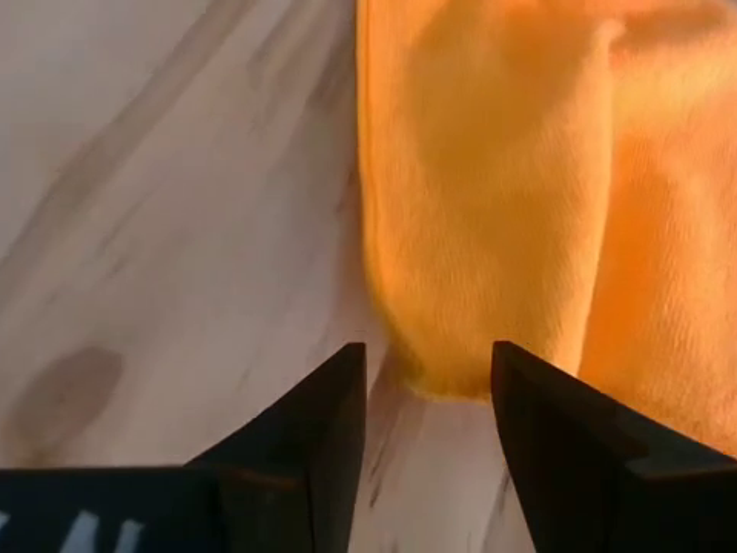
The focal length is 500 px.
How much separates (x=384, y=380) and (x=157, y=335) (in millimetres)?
59

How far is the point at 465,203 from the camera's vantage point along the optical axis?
141 millimetres

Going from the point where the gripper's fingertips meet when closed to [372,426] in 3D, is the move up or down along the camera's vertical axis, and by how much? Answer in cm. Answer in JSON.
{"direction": "down", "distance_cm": 2.0}

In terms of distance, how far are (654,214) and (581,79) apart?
48 mm

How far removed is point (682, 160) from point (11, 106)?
0.660 ft

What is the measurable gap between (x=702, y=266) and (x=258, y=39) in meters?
0.156

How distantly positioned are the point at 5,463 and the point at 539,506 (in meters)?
0.110

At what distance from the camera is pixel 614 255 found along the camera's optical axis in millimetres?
150

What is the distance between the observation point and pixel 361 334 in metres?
0.136

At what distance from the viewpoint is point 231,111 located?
147 mm

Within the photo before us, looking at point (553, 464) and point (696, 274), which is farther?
point (696, 274)

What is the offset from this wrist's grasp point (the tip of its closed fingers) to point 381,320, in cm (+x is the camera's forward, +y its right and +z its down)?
(2.8, -1.1, -0.7)

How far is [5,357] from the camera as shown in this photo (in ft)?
0.374

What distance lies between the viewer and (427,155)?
147mm

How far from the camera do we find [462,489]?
0.130 metres

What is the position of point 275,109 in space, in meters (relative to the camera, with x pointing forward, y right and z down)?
(0.151, -0.028, -0.051)

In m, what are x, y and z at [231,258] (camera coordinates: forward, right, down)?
(0.134, -0.037, -0.005)

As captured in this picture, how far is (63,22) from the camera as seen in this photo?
0.467 feet

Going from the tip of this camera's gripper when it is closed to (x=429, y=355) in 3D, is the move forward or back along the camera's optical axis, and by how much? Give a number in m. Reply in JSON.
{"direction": "forward", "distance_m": 0.019}

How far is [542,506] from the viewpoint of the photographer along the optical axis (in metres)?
0.079

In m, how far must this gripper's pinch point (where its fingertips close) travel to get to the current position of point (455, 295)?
0.028

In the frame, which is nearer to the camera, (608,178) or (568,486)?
(568,486)

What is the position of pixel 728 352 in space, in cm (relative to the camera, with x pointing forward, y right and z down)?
(14.3, 10.8, 2.3)

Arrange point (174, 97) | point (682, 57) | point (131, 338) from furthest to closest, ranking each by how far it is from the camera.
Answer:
point (682, 57) > point (174, 97) > point (131, 338)

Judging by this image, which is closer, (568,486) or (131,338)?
(568,486)

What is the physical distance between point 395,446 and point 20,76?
0.459 feet

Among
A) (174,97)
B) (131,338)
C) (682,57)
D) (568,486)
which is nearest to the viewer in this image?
(568,486)
